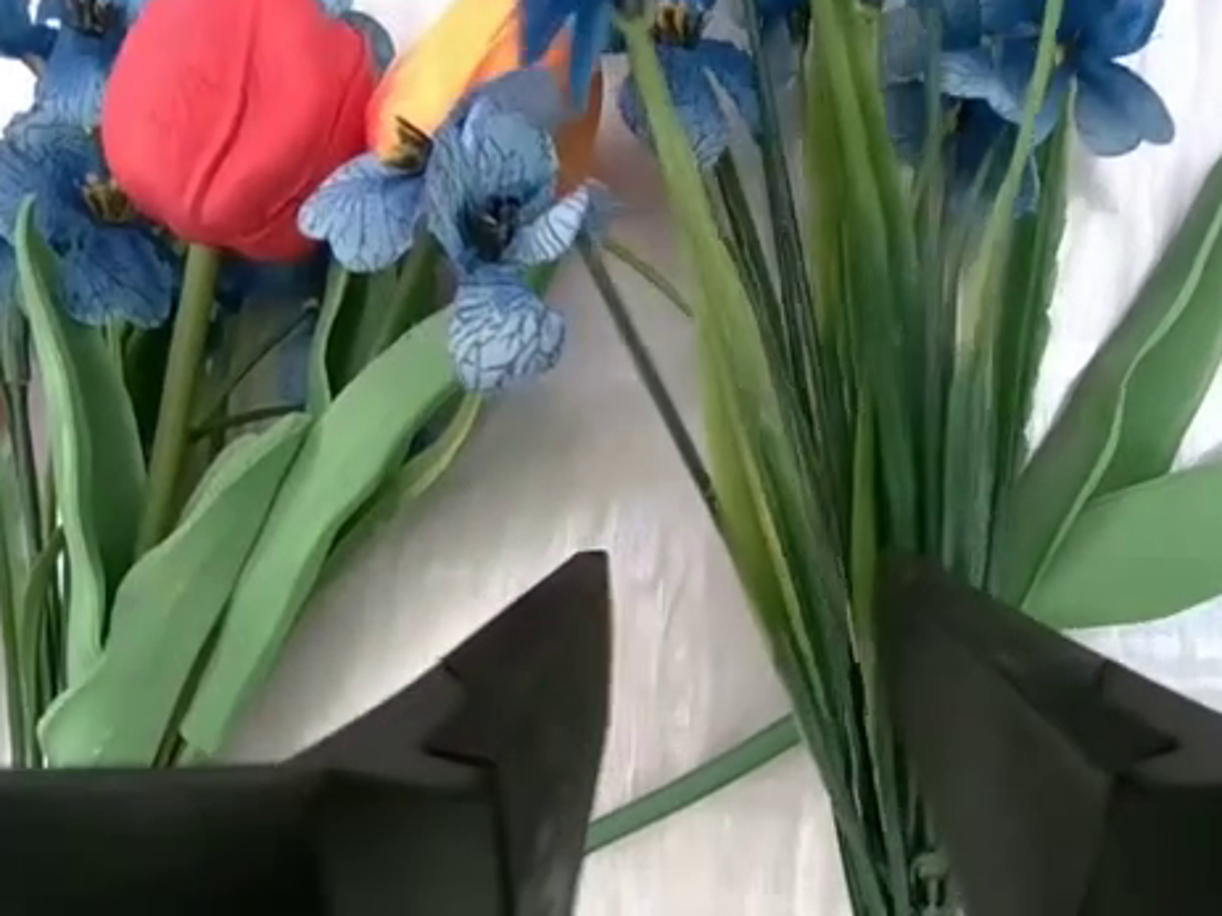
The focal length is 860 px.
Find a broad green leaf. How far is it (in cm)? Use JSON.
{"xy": [112, 714], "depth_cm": 13.3}
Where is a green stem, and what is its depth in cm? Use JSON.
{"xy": [170, 450], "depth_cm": 13.6}
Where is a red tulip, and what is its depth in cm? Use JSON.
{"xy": [241, 80], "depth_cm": 12.4}
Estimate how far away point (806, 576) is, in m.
0.12
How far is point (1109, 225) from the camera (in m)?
0.14
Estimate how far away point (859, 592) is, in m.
0.12
